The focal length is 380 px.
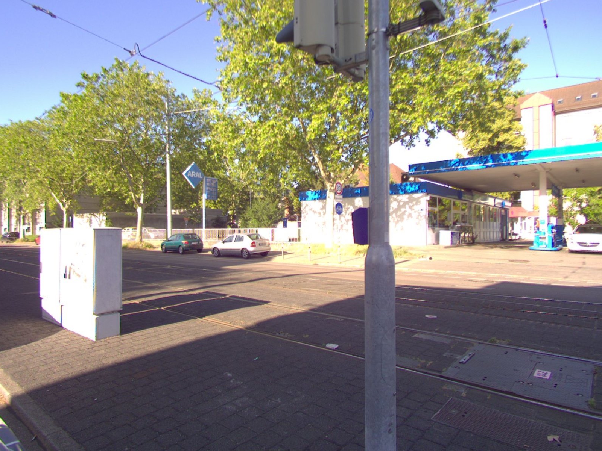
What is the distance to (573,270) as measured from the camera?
13572 millimetres

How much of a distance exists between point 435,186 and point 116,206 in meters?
62.6

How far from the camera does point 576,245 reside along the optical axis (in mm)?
19740

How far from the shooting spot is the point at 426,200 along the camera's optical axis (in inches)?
922

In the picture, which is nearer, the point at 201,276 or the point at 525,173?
the point at 201,276

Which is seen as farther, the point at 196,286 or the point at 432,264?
the point at 432,264

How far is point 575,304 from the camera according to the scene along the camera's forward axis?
6.99 m

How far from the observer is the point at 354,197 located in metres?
26.2

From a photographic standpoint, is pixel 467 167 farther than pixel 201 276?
Yes

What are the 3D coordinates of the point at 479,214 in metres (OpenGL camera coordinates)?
(15.22, 0.91, -33.14)

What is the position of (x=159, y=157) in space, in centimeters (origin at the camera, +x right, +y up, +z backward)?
(-1336, 620, -3463)

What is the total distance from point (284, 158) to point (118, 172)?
2058 centimetres

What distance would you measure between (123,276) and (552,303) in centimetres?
733

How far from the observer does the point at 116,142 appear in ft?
86.4

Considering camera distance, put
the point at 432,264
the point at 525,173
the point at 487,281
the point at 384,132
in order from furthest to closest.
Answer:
the point at 525,173
the point at 432,264
the point at 487,281
the point at 384,132

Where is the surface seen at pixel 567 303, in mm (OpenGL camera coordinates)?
(4783, -1363, -7060)

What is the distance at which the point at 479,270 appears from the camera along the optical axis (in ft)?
47.5

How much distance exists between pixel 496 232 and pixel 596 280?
28206 millimetres

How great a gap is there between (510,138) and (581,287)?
46.5 meters

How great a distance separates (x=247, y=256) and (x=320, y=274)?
9.48m

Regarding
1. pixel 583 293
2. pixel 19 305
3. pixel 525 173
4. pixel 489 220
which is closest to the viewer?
pixel 19 305

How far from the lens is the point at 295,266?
1615 centimetres

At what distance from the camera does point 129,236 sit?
3802cm
